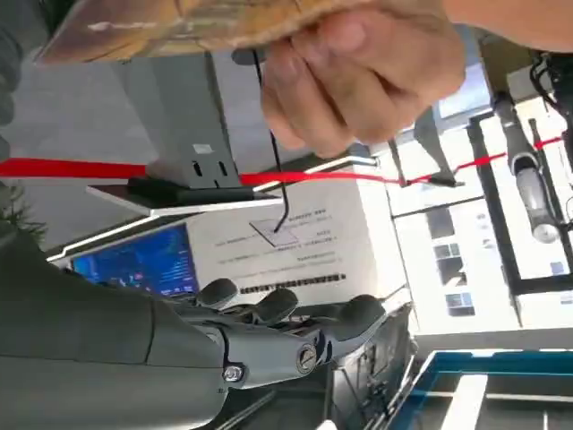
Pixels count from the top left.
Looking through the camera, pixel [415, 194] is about 213.4 in away.
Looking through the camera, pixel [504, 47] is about 81.5 in away.
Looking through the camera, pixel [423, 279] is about 214.5 in away.
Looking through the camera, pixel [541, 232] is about 60.1 in away.
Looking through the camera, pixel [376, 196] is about 211.3 in away.
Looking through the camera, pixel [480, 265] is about 202.2 in away.
